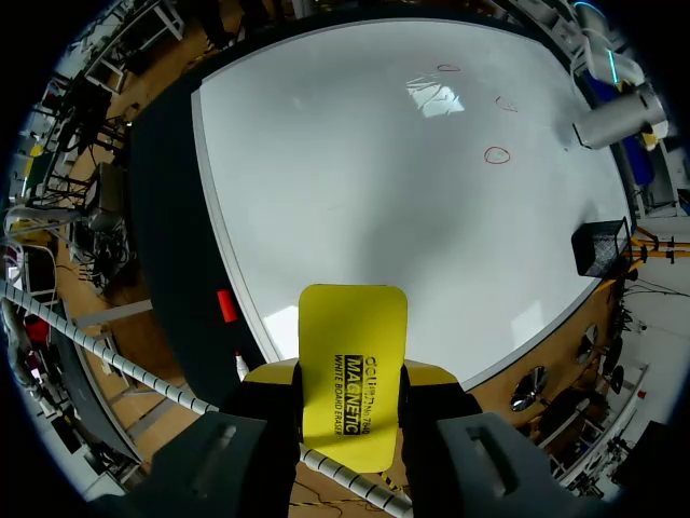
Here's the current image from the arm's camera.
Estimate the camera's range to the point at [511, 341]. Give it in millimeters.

Approximately 237mm.

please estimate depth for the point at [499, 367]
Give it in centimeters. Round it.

The camera is 24cm from the point at [499, 367].

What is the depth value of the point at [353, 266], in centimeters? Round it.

The camera is 23cm from the point at [353, 266].

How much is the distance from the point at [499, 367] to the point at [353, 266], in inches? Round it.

roughly 10in

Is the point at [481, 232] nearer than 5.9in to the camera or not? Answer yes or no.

no

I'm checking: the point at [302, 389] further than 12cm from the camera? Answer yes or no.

no

